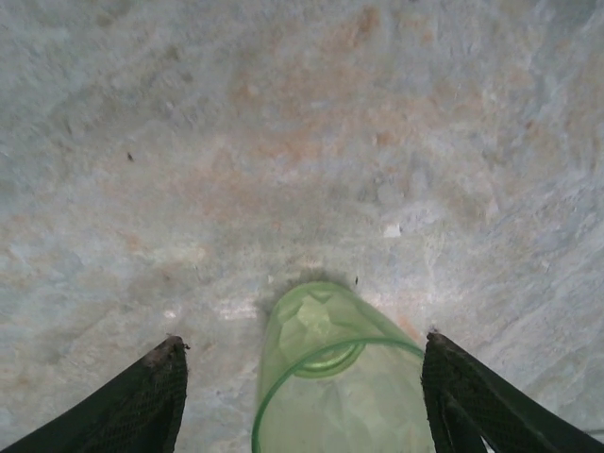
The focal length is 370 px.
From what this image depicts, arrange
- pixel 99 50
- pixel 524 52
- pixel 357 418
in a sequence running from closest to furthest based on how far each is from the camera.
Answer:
1. pixel 99 50
2. pixel 524 52
3. pixel 357 418

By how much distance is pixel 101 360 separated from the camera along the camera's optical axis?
0.705 ft

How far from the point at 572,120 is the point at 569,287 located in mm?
111

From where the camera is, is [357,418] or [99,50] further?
[357,418]

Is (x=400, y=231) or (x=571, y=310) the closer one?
(x=400, y=231)

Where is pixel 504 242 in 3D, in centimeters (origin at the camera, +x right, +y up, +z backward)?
(13.1, -0.9, -23.6)

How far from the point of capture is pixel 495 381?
0.07 metres

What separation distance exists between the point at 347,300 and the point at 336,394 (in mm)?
82

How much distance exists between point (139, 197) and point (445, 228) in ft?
0.59

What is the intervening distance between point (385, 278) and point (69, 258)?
0.18 metres

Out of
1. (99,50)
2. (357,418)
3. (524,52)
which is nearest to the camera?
(99,50)

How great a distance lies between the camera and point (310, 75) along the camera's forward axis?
7.79 inches

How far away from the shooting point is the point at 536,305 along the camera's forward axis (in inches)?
9.84

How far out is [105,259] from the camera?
203mm

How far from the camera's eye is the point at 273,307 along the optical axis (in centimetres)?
22.3

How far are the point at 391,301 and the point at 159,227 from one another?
14.6cm

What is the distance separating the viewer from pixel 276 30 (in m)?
0.19

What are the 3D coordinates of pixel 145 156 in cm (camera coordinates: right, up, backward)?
(-8.2, 3.8, -19.5)

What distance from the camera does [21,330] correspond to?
8.06 inches

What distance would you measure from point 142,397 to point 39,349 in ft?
0.61

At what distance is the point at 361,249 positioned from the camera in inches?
8.79

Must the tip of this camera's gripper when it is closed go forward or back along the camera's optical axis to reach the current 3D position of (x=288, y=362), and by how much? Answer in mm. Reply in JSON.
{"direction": "forward", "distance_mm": 44}

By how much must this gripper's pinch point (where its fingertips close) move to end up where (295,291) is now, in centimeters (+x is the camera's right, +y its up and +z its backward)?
(-0.4, -0.4, -12.1)

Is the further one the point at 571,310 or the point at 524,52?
the point at 571,310

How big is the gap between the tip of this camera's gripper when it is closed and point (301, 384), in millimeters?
151

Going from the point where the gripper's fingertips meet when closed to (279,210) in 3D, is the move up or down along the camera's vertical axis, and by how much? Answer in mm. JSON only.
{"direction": "up", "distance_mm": 43}

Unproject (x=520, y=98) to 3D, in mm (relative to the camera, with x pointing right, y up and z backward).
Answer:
(130, 77, -217)
